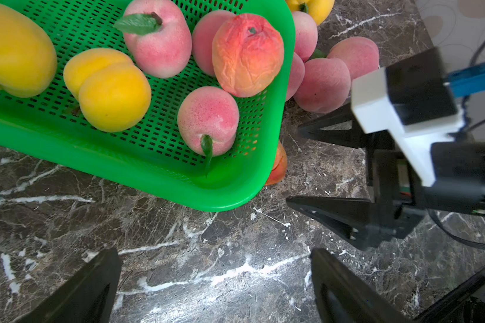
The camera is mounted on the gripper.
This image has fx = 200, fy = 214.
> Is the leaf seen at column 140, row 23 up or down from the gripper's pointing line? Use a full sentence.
In the gripper frame, pointing straight at the leaf seen at column 140, row 23 requires the gripper to move up.
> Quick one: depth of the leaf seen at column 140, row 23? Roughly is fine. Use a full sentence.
The distance from the camera to the leaf seen at column 140, row 23 is 0.20 metres.
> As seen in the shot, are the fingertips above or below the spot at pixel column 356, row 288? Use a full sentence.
The fingertips appear above the spot at pixel column 356, row 288 in the shot.
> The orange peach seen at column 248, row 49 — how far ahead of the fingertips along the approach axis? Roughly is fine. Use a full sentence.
The gripper's remaining advance to be level with the orange peach seen at column 248, row 49 is 0.15 metres.
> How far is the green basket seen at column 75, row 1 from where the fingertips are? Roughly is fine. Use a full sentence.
Distance from the claw tips to the green basket seen at column 75, row 1 is estimated at 0.35 metres.
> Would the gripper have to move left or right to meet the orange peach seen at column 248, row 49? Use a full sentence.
Compared with the jaws, the orange peach seen at column 248, row 49 is off to the right.
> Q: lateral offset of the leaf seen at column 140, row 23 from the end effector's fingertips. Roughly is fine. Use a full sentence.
Compared with the fingertips, the leaf seen at column 140, row 23 sits off to the side by 0.08 metres to the left.
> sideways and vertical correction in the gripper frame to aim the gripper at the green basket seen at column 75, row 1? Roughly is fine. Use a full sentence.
The alignment correction needed for the green basket seen at column 75, row 1 in the gripper's own frame is 0.19 metres to the left and 0.13 metres up.
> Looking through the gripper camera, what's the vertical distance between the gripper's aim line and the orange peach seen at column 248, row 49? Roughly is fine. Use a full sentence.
The up/down move of the end effector in its own frame that lines it up with the orange peach seen at column 248, row 49 is 0.08 metres up.
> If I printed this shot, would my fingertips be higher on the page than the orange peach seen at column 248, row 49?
No.
